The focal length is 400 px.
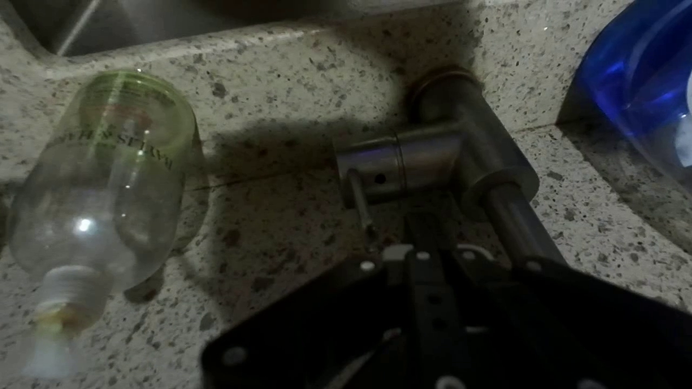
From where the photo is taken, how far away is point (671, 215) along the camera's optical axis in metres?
0.273

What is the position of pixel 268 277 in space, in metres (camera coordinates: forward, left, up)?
(0.269, 0.054, -0.056)

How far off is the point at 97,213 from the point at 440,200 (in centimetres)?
21.9

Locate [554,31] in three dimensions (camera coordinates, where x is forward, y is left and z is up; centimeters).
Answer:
(28.3, -14.7, 11.7)

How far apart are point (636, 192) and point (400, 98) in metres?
0.185

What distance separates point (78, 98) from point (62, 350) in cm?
15.9

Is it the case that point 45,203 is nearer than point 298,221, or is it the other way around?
point 45,203

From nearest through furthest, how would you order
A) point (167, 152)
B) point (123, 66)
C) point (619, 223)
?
point (167, 152) < point (123, 66) < point (619, 223)

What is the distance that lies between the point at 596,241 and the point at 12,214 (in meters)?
0.335

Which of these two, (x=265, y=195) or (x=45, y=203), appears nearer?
(x=45, y=203)

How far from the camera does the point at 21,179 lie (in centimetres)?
30.2

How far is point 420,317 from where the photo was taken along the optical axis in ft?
0.296

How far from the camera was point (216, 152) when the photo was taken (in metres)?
0.308

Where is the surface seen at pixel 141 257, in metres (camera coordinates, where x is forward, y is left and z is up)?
(0.203, 0.106, -0.032)

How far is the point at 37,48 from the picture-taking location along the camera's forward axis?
24.3 centimetres

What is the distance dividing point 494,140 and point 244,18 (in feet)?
0.610

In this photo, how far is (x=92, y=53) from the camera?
0.266 m

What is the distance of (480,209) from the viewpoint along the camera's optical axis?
0.238m

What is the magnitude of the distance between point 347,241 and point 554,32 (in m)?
0.211

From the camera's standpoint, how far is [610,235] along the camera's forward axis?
268 millimetres

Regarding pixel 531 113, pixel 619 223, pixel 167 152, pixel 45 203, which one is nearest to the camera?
pixel 45 203

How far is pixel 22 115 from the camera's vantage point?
263mm

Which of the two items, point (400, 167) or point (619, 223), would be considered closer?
point (400, 167)
